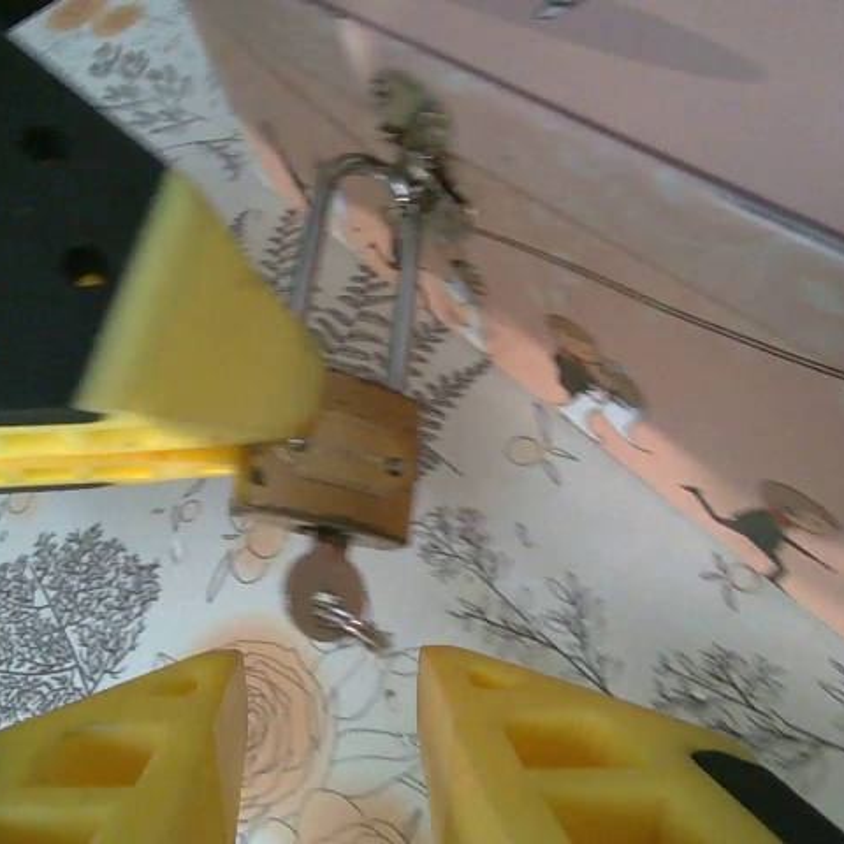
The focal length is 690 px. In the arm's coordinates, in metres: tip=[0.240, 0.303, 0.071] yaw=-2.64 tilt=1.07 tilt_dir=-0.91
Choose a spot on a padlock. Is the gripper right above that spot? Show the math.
Padlock: at (331, 463)
Spot straight below the gripper: (408, 751)
Error right in the picture ≈ 0.002 m
Error up in the picture ≈ 0.032 m
Picture right, in the arm's axes = (cos(yaw), sin(yaw)) = (cos(-2.64), sin(-2.64)) = (-0.877, -0.481)
Picture up, in the arm's axes = (-sin(yaw), cos(yaw)) = (0.481, -0.877)
Move = error right × picture right + error up × picture up = 0.002 × (-0.877, -0.481) + 0.032 × (0.481, -0.877) = (0.014, -0.029) m
New position = tip + move = (0.240, 0.303) + (0.014, -0.029) = (0.254, 0.274) m
Distance to move = √(0.014² + (-0.029)²) = 0.032 m
Lined up (within 0.02 m)? 0.032 ≥ 0.02, so no
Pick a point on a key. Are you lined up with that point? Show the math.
Key: at (324, 591)
Spot straight below the gripper: (408, 751)
Error right in the picture ≈ -0.003 m
Error up in the picture ≈ 0.016 m
Picture right, in the arm's axes = (cos(yaw), sin(yaw)) = (cos(-2.64), sin(-2.64)) = (-0.877, -0.481)
Picture up, in the arm's axes = (-sin(yaw), cos(yaw)) = (0.481, -0.877)
Move = error right × picture right + error up × picture up = -0.003 × (-0.877, -0.481) + 0.016 × (0.481, -0.877) = (0.010, -0.013) m
New position = tip + move = (0.240, 0.303) + (0.010, -0.013) = (0.250, 0.290) m
Distance to move = √(0.010² + (-0.013)²) = 0.016 m
Lined up (within 0.02 m)? 0.016 < 0.02, so yes
